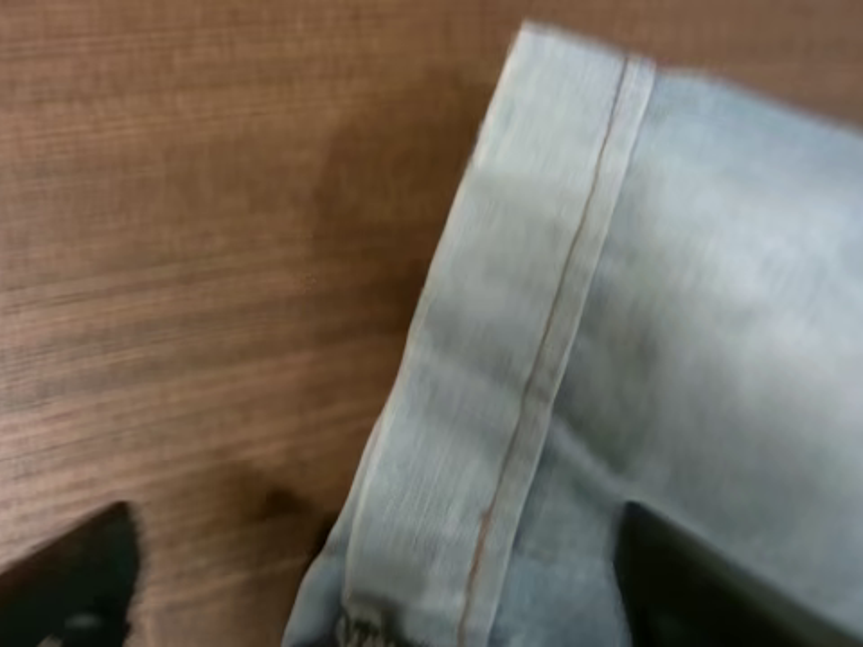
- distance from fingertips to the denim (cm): 9
